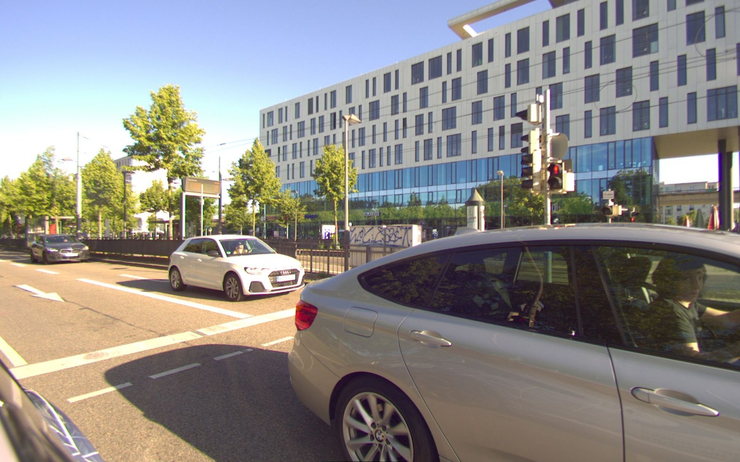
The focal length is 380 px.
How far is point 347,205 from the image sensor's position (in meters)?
10.7

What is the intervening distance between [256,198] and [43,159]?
54.8 feet

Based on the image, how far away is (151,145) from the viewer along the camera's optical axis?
1762 centimetres

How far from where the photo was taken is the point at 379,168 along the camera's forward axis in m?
56.2

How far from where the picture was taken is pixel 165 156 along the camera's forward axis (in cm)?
1766

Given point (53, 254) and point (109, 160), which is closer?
point (53, 254)

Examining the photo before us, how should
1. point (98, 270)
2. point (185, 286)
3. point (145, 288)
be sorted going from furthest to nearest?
point (98, 270) > point (145, 288) > point (185, 286)

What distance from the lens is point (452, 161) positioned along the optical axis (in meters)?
48.6

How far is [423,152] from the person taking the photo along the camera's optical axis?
169 feet

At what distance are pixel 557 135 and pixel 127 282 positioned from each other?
1326cm

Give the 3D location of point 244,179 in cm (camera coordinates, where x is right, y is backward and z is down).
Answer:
(-1037, -3317, -425)

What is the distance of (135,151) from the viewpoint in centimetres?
1769

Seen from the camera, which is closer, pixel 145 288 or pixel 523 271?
pixel 523 271

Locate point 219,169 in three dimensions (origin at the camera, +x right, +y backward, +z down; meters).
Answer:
(-13.84, -36.74, -5.59)

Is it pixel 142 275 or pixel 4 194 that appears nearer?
pixel 142 275

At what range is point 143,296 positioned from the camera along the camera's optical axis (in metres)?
9.47

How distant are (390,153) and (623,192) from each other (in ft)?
133

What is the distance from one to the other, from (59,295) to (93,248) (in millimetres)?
16119

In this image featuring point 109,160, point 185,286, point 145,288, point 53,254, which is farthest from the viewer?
point 109,160

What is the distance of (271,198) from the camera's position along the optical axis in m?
33.9

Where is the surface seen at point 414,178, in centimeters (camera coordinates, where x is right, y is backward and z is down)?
(676, -5207, -681)

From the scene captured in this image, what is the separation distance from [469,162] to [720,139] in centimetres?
2336

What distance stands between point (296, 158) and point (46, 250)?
164 feet
